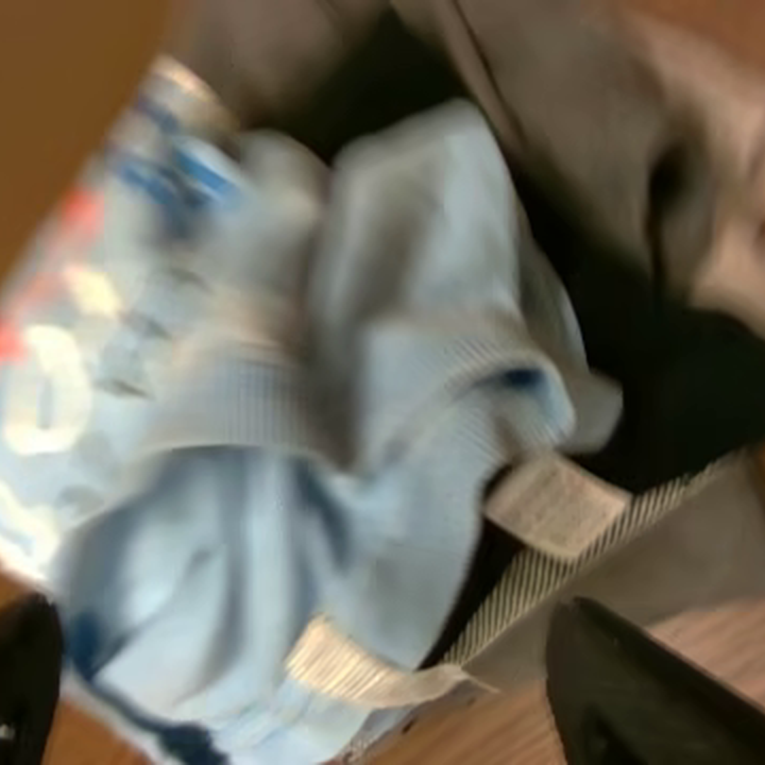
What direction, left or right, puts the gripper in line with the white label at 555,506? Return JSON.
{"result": "right"}
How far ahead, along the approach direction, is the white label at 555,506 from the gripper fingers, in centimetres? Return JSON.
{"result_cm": 8.2}
